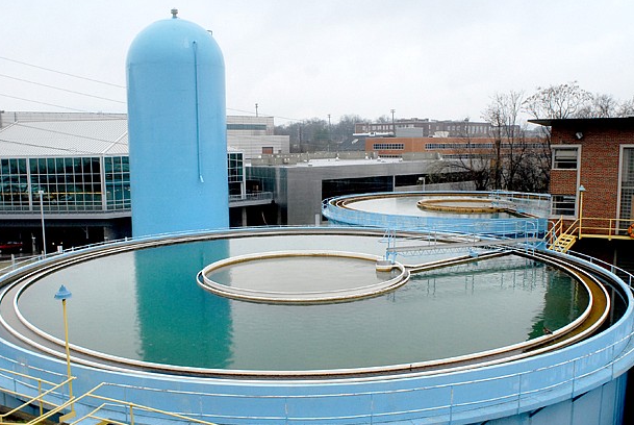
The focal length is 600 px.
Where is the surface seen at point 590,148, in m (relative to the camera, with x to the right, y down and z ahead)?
(10.64, -2.49, 23.31)

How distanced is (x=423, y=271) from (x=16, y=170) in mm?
36243

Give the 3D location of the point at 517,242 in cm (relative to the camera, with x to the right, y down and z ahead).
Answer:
(707, 105, 2106)

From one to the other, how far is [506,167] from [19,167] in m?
39.6

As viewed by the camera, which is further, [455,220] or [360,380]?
[455,220]

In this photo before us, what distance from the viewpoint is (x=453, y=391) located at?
10.00 meters

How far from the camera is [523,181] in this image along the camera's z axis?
51.0m

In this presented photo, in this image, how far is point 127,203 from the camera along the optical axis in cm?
4407

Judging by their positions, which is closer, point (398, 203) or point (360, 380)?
point (360, 380)

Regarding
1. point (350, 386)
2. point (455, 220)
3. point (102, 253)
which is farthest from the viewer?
point (455, 220)

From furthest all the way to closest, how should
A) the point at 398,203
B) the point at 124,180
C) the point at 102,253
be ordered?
the point at 124,180 > the point at 398,203 > the point at 102,253

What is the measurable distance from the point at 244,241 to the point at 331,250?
4.52m

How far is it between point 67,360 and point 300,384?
4.16 meters

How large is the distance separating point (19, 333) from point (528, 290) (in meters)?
13.0

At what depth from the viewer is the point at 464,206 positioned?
3335 centimetres

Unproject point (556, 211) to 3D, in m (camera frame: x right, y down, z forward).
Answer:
(9.78, -0.02, 24.47)

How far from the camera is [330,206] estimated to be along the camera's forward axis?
108 feet

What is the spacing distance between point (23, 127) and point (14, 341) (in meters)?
44.8

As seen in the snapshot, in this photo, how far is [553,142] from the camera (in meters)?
24.1

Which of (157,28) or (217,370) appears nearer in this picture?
(217,370)

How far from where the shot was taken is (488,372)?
1029 centimetres

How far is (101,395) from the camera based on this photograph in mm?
10241

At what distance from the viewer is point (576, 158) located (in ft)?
78.2
